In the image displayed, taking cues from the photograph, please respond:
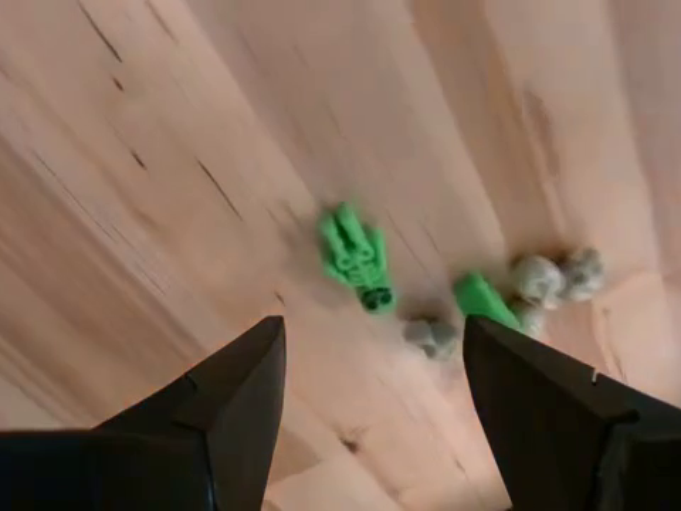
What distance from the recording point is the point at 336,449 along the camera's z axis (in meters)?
0.184

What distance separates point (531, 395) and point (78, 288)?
12.5 cm

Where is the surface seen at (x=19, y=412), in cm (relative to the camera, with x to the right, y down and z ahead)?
(-11.1, 5.4, 15.7)

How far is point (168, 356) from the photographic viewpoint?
15.2 centimetres

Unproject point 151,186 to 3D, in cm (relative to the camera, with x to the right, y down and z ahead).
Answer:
(-5.1, -1.8, 12.2)

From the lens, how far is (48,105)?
109mm

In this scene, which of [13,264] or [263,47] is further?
[13,264]

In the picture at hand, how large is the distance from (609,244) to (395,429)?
0.339 ft

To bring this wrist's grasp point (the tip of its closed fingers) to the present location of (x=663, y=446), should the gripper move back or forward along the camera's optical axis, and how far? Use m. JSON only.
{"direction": "back", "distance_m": 0.060}

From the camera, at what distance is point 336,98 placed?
116 millimetres

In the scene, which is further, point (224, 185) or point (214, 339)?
point (214, 339)

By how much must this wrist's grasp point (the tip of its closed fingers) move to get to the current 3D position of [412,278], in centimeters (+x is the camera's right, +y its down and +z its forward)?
(1.3, -1.1, 3.8)

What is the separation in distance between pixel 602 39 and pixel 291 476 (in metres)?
0.186

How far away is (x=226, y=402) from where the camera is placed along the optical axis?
66mm

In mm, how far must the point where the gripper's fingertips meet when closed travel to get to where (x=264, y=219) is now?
48

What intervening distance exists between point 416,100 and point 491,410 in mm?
77

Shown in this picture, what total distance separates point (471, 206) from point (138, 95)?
95 millimetres

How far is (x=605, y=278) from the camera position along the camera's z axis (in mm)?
155

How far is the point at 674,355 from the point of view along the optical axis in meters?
0.178

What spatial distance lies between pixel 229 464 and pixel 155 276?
83mm

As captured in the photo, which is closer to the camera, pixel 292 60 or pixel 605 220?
pixel 292 60

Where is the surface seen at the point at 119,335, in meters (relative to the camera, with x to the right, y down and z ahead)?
(-0.070, 0.025, 0.145)

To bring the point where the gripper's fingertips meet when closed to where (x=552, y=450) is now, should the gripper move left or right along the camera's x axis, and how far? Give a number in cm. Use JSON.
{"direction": "right", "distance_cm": 2.2}

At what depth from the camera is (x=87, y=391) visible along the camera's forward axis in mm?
155

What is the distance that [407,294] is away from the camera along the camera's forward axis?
0.149 m
